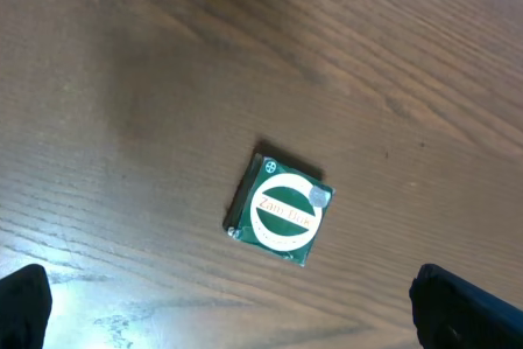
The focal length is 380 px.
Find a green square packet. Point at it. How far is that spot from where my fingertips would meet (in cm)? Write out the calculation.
Where the fingertips would meet: pixel (223, 286), depth ≈ 9.5 cm
Green square packet: pixel (283, 199), depth ≈ 26.9 cm
Ahead = object depth − fingertip depth = 26.9 − 9.5 = 17.4 cm
Right of the fingertips ≈ 4.1 cm
Down from the fingertips ≈ -0.1 cm
Straight-line distance = √(ahead² + right² + down²) = √(17.4² + 4.1² + (-0.1)²) = 17.9 cm
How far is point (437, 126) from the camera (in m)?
0.341
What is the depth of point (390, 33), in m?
0.326
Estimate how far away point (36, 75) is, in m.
0.246
